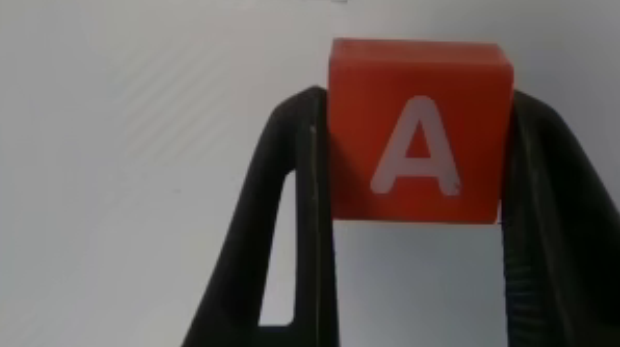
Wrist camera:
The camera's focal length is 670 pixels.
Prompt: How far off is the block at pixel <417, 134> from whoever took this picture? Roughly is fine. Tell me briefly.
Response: The estimated depth of the block at pixel <417, 134> from the camera is 4 inches.

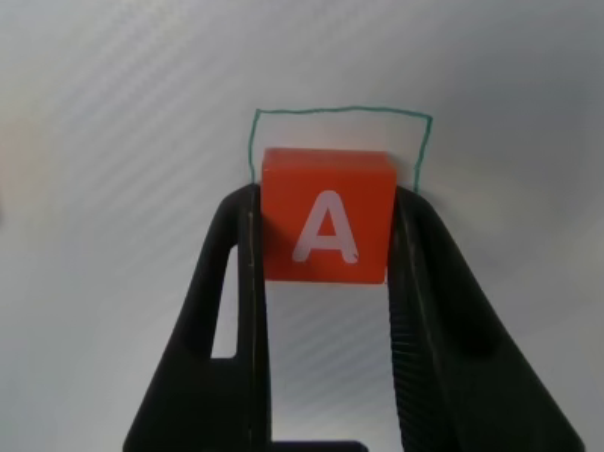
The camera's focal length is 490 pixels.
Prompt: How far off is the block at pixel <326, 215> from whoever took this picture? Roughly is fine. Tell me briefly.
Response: The estimated depth of the block at pixel <326, 215> from the camera is 4 inches.

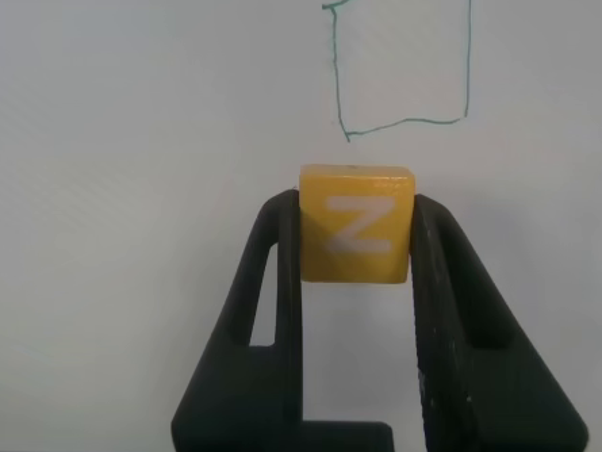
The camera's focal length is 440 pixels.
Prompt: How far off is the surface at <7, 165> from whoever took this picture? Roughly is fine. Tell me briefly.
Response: The estimated depth of the surface at <7, 165> from the camera is 7 inches.

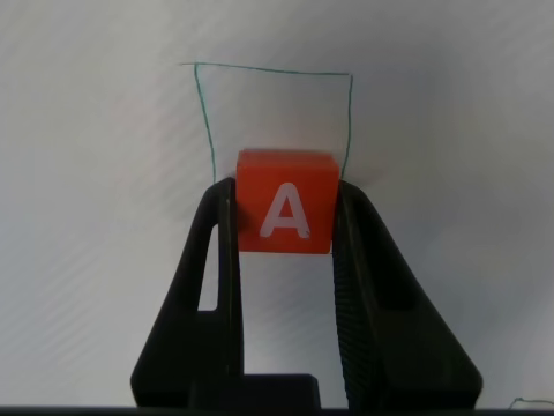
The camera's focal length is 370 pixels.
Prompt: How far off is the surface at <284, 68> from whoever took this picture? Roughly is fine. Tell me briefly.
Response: The estimated depth of the surface at <284, 68> from the camera is 4 inches.

